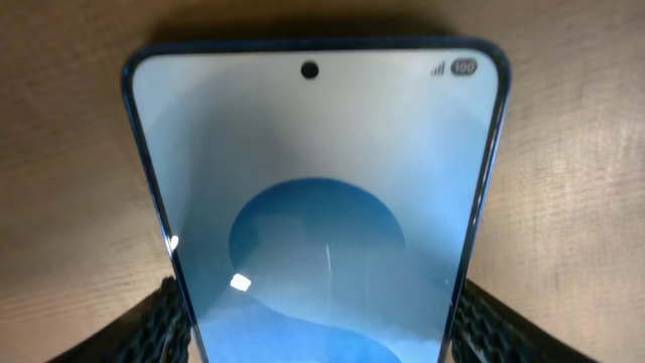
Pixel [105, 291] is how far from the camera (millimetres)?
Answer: 102 millimetres
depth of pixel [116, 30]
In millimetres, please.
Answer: 67 millimetres
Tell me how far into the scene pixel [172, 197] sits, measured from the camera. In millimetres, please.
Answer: 75 millimetres
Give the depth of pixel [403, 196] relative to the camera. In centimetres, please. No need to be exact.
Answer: 7 centimetres
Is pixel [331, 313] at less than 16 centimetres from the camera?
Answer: yes
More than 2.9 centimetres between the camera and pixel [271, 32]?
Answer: yes
